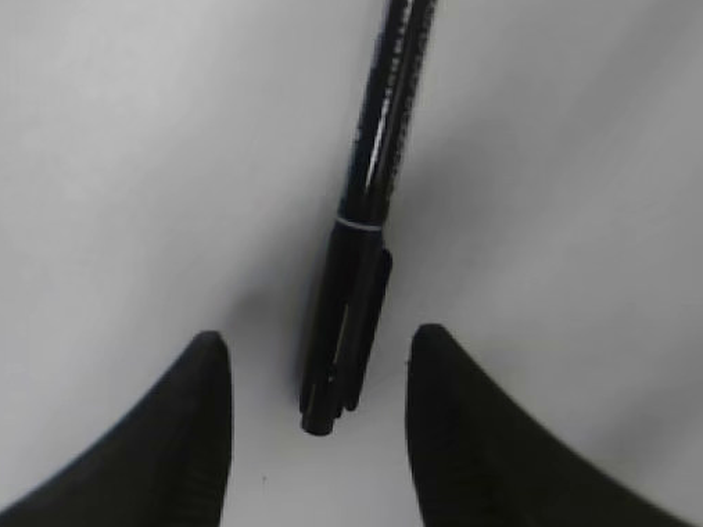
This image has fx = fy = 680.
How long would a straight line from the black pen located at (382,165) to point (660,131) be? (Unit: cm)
About 5.4 cm, straight-line.
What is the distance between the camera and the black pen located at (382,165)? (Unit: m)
I'd say 0.125 m.
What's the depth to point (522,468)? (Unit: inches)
Roughly 3.1 in from the viewpoint.
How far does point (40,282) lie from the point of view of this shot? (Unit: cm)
Maybe 13.6 cm.
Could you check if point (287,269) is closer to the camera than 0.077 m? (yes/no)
no
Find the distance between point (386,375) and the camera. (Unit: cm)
About 14.7 cm from the camera.
